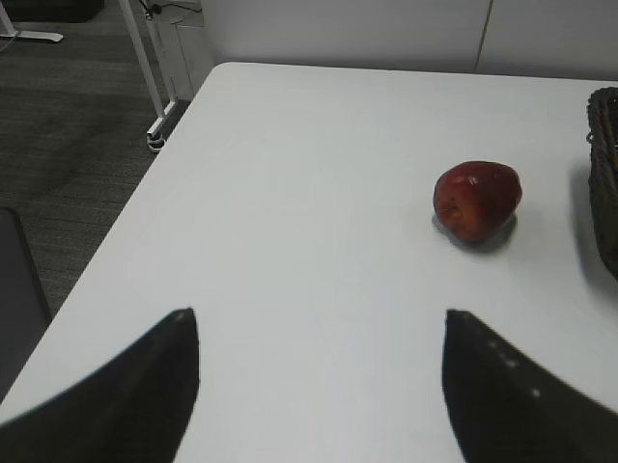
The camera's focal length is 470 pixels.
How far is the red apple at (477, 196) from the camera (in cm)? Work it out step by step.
True size ≈ 8.3 cm
Endpoints: (477, 161), (477, 246)
Apparent size = 246 - 161 = 85 px
Distance from the camera = focal length × true size / apparent size = 470 × 8.3 / 85 = 45.9 cm
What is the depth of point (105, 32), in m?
2.43
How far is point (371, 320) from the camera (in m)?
0.41
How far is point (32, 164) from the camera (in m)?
1.71
